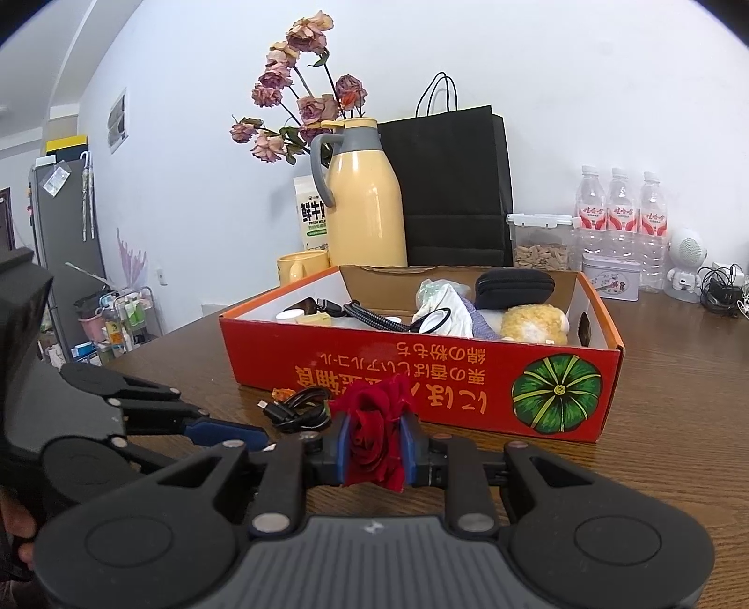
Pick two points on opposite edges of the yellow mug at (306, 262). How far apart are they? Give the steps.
Actual size ≈ 9.3 cm
Edge pixels: (278, 272), (327, 256)
Apparent size = sqrt((327 - 278)^2 + (272 - 256)^2) = 52 px
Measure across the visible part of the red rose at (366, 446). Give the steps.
Actual size ≈ 4.1 cm
Edge pixels: (363, 481), (374, 384)
Apparent size = sqrt((374 - 363)^2 + (481 - 384)^2) = 98 px
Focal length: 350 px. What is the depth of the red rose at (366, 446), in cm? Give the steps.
Distance = focal length * actual size / apparent size = 350 * 4.1 / 98 = 14.6 cm
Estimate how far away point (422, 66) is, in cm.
59.2
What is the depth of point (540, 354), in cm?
18.8
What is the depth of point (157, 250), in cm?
147.2
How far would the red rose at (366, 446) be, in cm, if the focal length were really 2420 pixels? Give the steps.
Distance = focal length * actual size / apparent size = 2420 * 4.1 / 98 = 101.2 cm
